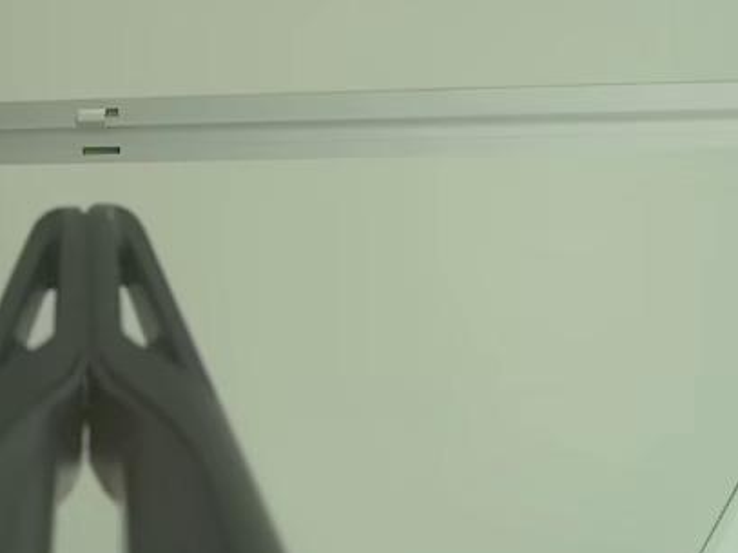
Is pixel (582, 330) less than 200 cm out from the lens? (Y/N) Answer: Y.
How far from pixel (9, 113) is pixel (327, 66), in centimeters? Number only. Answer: 27.0
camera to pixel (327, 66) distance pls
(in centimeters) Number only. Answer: 72.4
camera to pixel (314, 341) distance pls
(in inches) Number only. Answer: 36.5
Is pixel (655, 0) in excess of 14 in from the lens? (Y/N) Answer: Y.
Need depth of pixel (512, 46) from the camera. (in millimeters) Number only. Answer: 742
